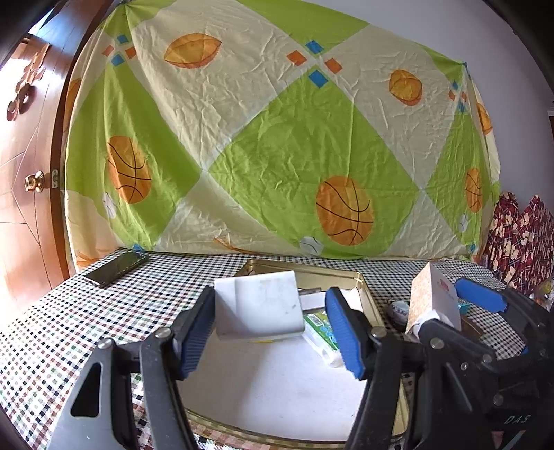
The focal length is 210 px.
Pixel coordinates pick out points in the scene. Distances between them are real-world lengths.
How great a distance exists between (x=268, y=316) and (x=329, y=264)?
16.22 inches

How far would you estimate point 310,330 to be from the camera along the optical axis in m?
0.23

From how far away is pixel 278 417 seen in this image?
0.422 ft

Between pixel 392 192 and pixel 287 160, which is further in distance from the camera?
pixel 392 192

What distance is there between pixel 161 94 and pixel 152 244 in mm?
351

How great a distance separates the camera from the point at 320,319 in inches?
9.30

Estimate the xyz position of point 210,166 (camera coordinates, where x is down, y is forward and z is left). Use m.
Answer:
(-0.149, 0.421, 0.129)

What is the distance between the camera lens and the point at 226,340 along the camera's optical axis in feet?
0.33

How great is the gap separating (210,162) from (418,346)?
449mm

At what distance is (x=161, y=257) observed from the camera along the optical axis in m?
0.45

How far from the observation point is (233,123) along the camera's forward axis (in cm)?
38.7

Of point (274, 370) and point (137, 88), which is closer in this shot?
point (274, 370)

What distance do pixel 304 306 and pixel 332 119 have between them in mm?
430

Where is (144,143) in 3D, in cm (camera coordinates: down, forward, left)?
(-21.0, 38.1, 28.5)

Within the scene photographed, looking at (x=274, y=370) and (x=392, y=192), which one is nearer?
(x=274, y=370)

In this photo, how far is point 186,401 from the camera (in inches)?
5.09

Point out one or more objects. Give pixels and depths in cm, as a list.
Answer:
- phone [115,269]: 34.5 cm
- gold tin [360,287]: 30.7 cm
- white charger [260,306]: 10.7 cm

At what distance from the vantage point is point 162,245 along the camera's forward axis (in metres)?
0.44
